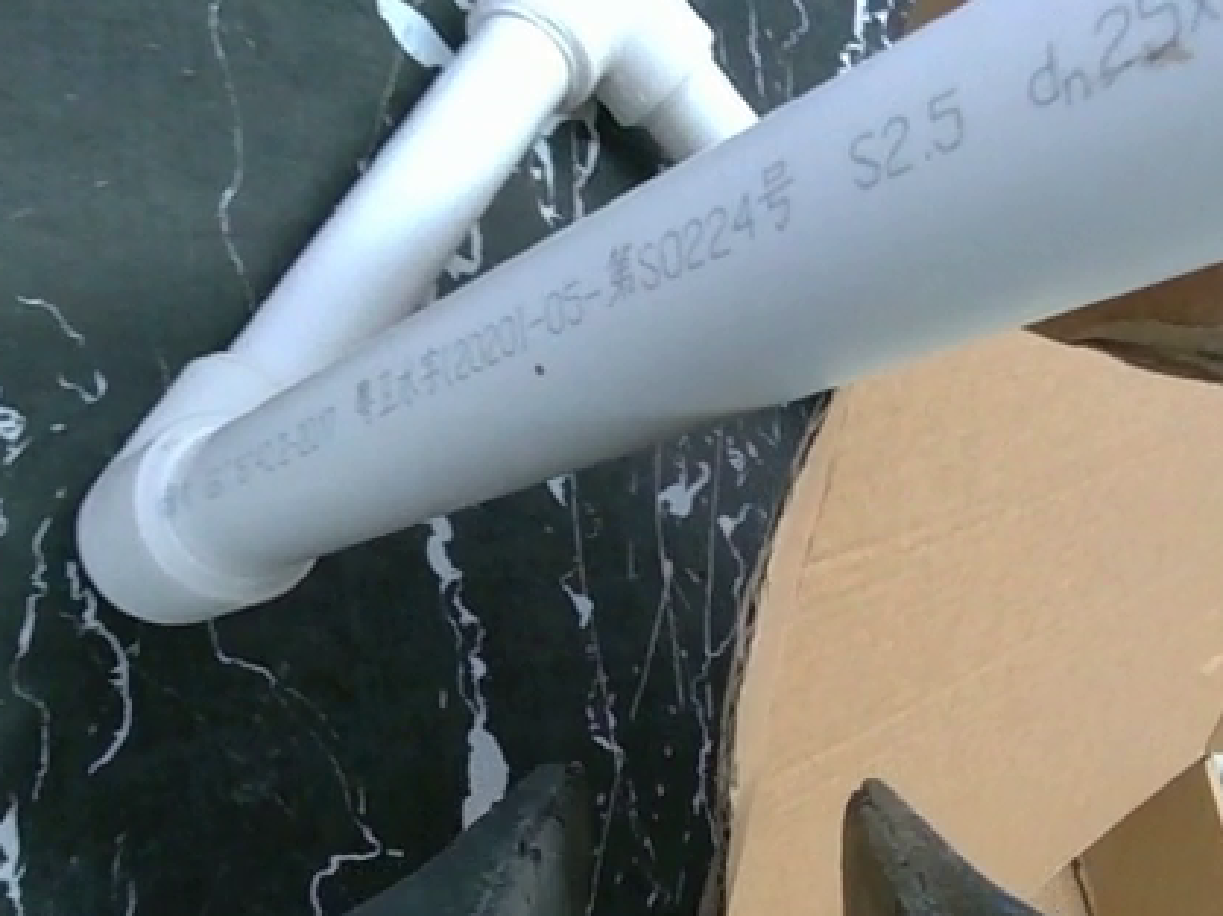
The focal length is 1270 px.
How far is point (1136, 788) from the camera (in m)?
0.363
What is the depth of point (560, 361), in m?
0.131
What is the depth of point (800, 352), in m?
0.114
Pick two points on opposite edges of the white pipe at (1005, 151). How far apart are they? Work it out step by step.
True size ≈ 2.3 cm
Opposite edges: (957, 11), (1059, 307)
Size in the image = √((1059 - 957)² + (307 - 11)²) = 313 px
